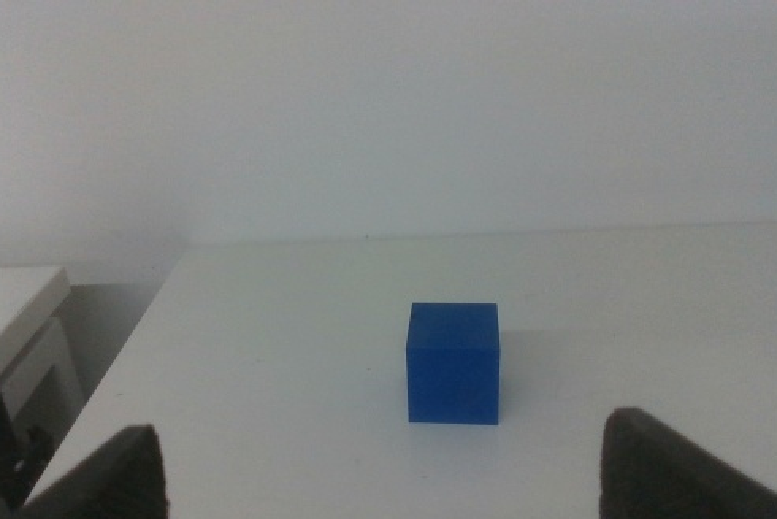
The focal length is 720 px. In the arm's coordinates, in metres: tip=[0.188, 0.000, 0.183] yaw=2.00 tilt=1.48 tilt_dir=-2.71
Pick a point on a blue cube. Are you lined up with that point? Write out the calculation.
Blue cube: at (454, 364)
Where the gripper would land if lowered straight down: below the image
Gap right in the image ≈ 0.038 m
Gap up in the image ≈ 0.237 m
Image right, in the arm's axes = (cos(yaw), sin(yaw)) = (cos(2.00), sin(2.00)) = (-0.416, 0.909)
Image up, in the arm's axes = (-sin(yaw), cos(yaw)) = (-0.909, -0.416)
Move = gap right * image right + gap up * image up = 0.038 * (-0.416, 0.909) + 0.237 * (-0.909, -0.416) = (-0.231, -0.064) m
Goal = tip + move = (0.188, 0.000) + (-0.231, -0.064) = (-0.043, -0.064) m
Distance to move = sqrt((-0.231)^2 + (-0.064)^2) = 0.240 m
Lined up (within 0.02 m)? 0.240 >= 0.02, so no
